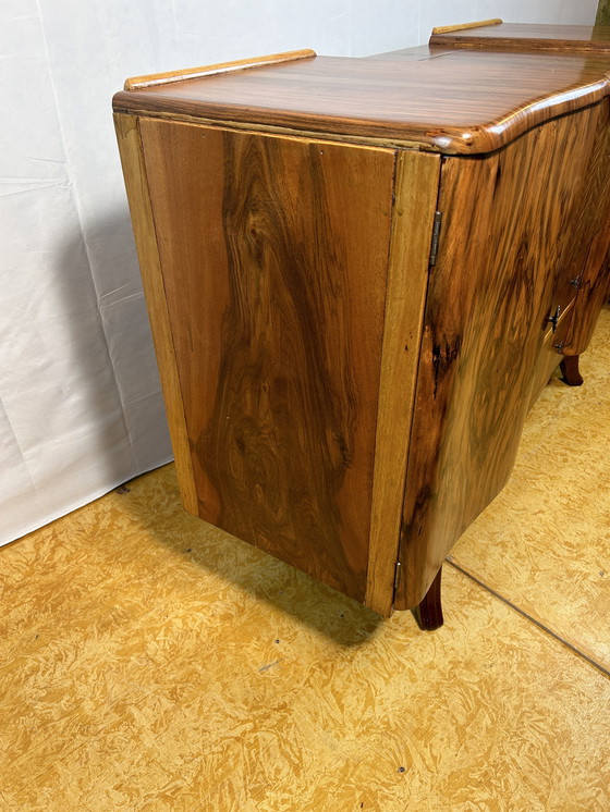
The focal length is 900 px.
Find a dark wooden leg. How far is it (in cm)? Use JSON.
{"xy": [430, 607], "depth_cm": 132.9}
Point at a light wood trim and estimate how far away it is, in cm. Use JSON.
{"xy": [401, 364], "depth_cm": 92.5}
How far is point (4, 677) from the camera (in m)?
1.28
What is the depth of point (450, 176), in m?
0.81
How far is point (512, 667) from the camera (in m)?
1.29
